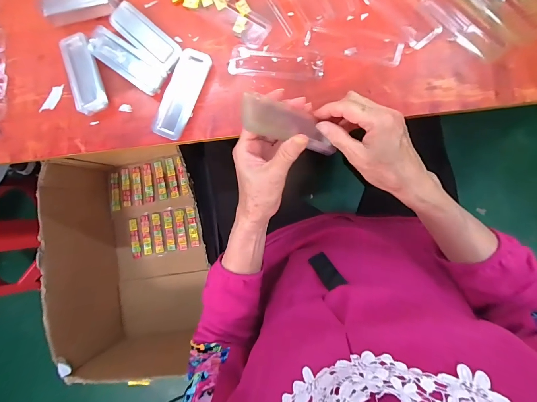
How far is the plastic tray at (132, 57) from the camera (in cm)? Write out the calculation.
Edges: (92, 34), (162, 85)
Real size ≈ 14.1 cm
Apparent size = sqrt((162 - 92)^2 + (85 - 34)^2) = 87 px
Focal length ≈ 290 px
Depth = focal length * real size / apparent size = 290 * 14.1 / 87 = 47.0 cm
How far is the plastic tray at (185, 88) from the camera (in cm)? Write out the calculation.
Edges: (199, 51), (164, 137)
Real size ≈ 14.5 cm
Apparent size = sqrt((199 - 164)^2 + (137 - 51)^2) = 93 px
Depth = focal length * real size / apparent size = 290 * 14.5 / 93 = 45.2 cm
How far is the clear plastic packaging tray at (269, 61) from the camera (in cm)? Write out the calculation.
Edges: (229, 60), (323, 67)
Real size ≈ 14.3 cm
Apparent size = sqrt((323 - 229)^2 + (67 - 60)^2) = 94 px
Depth = focal length * real size / apparent size = 290 * 14.3 / 94 = 44.1 cm
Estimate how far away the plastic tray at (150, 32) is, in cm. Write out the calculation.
Edges: (114, 9), (176, 61)
Real size ≈ 13.0 cm
Apparent size = sqrt((176 - 114)^2 + (61 - 9)^2) = 81 px
Depth = focal length * real size / apparent size = 290 * 13.0 / 81 = 46.5 cm
